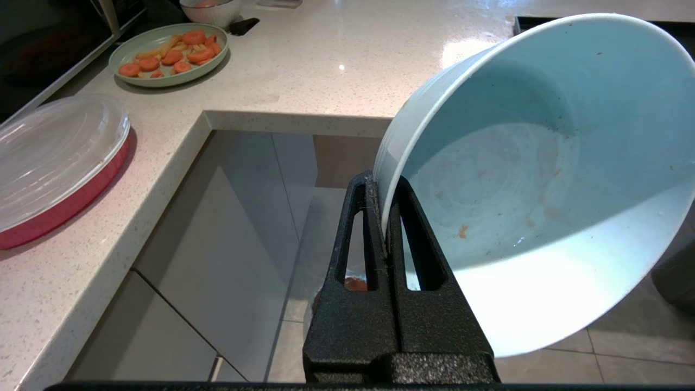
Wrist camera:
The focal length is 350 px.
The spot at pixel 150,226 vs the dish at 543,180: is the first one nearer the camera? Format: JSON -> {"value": false}
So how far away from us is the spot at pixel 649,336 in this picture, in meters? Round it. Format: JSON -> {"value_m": 1.06}
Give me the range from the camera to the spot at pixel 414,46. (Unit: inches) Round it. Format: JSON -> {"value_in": 25}
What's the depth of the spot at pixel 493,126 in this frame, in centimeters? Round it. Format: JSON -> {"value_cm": 19}
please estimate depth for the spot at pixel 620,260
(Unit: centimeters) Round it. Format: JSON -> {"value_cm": 18}
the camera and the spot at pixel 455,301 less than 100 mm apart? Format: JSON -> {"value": true}
